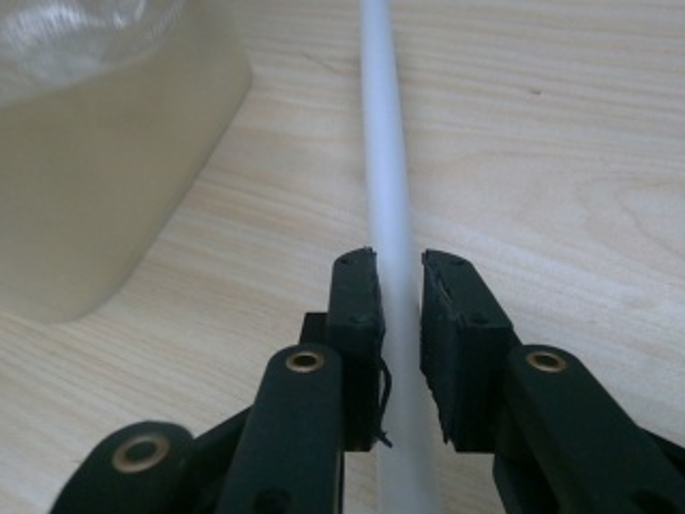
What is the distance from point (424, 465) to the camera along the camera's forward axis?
0.088 meters

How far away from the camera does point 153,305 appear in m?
0.160

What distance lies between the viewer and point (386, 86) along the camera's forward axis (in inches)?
6.45

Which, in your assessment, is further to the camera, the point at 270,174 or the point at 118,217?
the point at 270,174

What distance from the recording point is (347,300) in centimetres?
8.2

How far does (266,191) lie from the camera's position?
0.174 m

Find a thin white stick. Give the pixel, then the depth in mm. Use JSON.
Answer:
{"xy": [390, 202], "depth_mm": 130}

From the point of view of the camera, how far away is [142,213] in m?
0.162

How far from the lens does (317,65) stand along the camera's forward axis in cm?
20.4

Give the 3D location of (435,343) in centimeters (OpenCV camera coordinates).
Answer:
(1.7, 1.6, 8.6)

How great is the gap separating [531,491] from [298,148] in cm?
14.6

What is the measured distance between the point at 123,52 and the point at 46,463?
0.118 meters

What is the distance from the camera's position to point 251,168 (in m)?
0.182

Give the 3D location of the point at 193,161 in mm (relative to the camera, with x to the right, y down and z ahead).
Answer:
(-56, -36, 179)

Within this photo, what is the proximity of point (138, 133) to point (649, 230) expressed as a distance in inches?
6.43

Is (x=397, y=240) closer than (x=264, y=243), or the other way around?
(x=397, y=240)

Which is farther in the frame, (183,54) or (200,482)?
(183,54)

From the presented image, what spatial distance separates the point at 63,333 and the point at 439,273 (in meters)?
0.135
